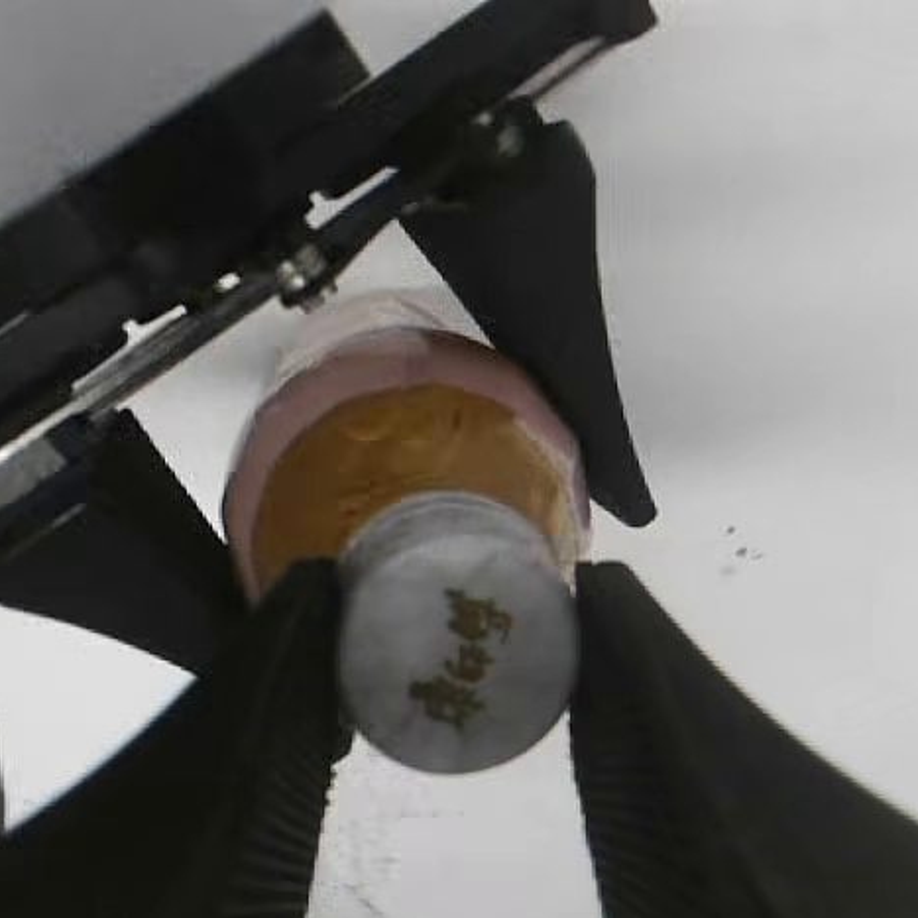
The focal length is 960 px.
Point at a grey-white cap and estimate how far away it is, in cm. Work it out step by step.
Location: (457, 653)
Endpoints: (458, 492), (458, 771)
Size in the image = 771 - 492 = 279 px
Actual size: about 3.3 cm
Distance from the camera = focal length * actual size / size in the image = 960 * 3.3 / 279 = 11.4 cm
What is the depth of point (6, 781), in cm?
32.4
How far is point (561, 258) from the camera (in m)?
0.150
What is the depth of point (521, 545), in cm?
11.0
